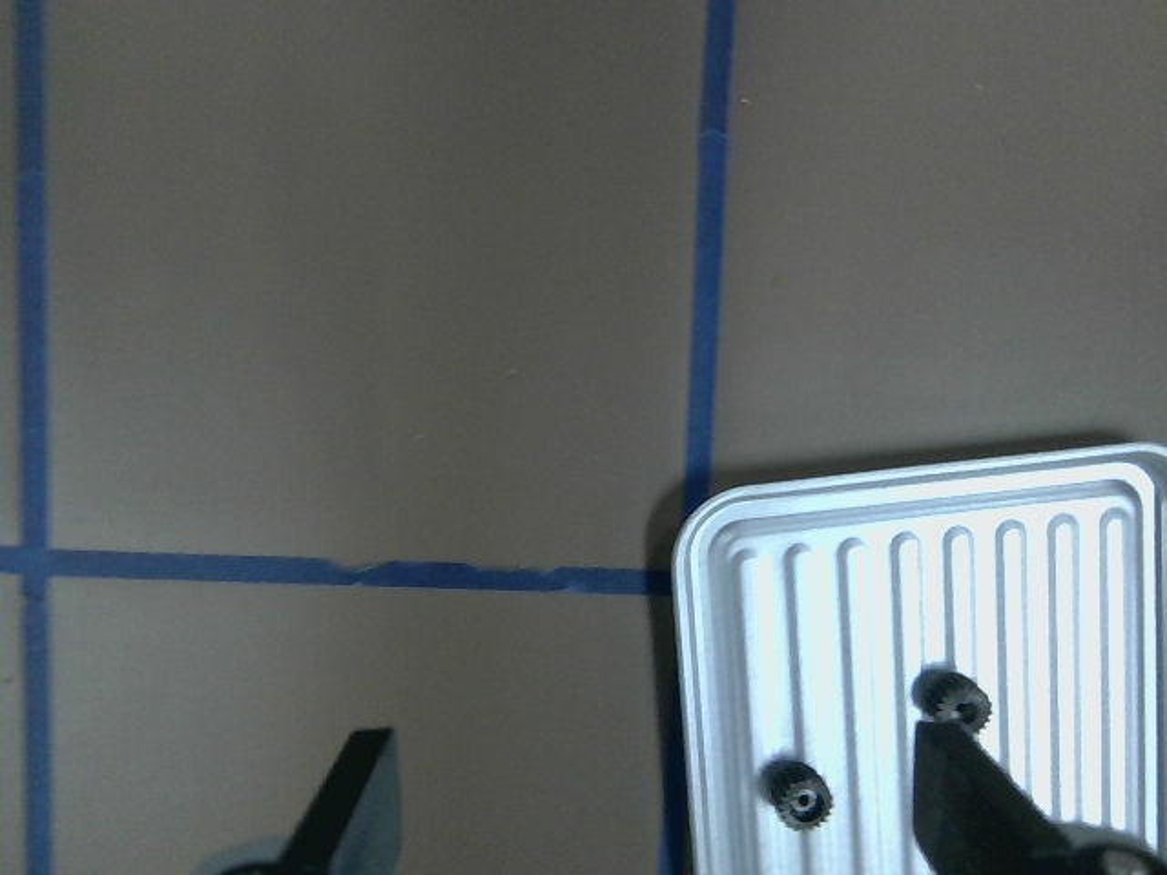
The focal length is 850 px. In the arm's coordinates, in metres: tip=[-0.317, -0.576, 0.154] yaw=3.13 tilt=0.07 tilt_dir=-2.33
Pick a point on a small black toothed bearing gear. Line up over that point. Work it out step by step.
Small black toothed bearing gear: pixel (795, 788)
Going straight down, the gripper lands at: (602, 572)
Error right in the picture ≈ 0.071 m
Error up in the picture ≈ -0.083 m
Picture right, in the arm's axes = (cos(yaw), sin(yaw)) = (cos(3.13), sin(3.13)) = (-1.000, 0.012)
Picture up, in the arm's axes = (-sin(yaw), cos(yaw)) = (-0.012, -1.000)
Move = error right × picture right + error up × picture up = 0.071 × (-1.000, 0.012) + (-0.083) × (-0.012, -1.000) = (-0.070, 0.084) m
New position = tip + move = (-0.317, -0.576) + (-0.070, 0.084) = (-0.387, -0.492) m
Distance to move = √((-0.070)² + 0.084²) = 0.109 m
Already lined up (within 0.02 m)? 0.109 ≥ 0.02, so no
